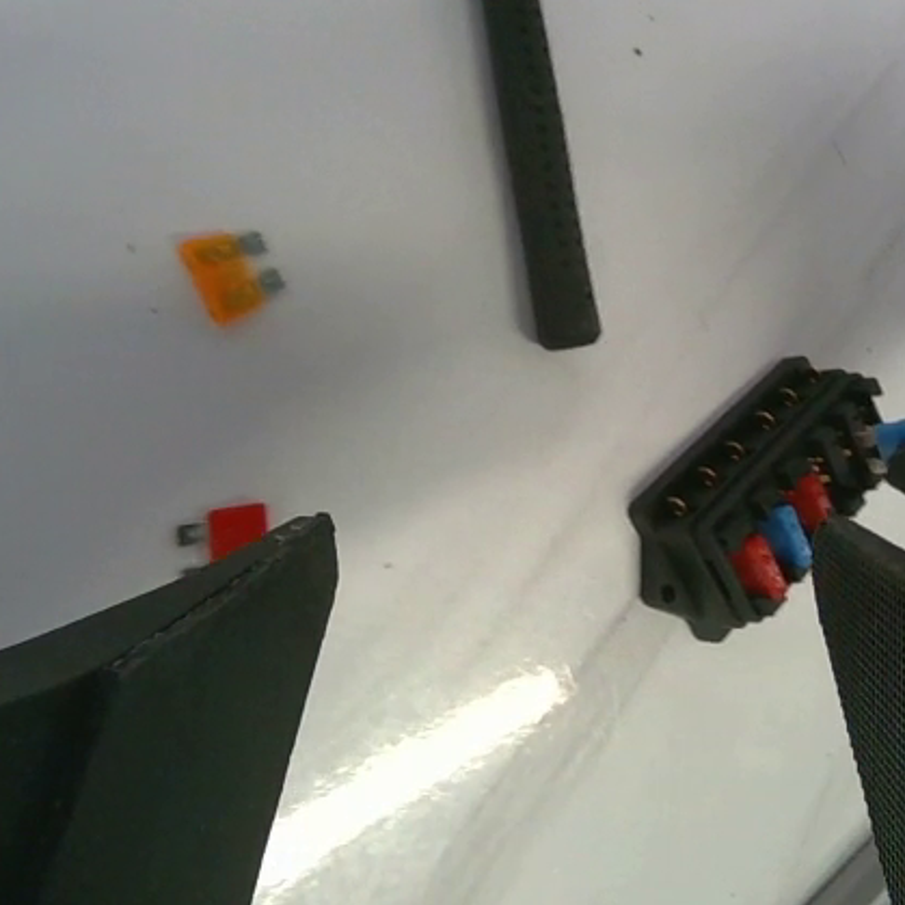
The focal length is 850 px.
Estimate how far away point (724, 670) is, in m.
0.273
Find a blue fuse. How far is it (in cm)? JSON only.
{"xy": [780, 528], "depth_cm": 24.2}
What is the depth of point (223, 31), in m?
0.193
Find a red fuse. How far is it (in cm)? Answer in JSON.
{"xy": [757, 566], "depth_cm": 23.7}
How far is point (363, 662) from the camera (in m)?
0.202
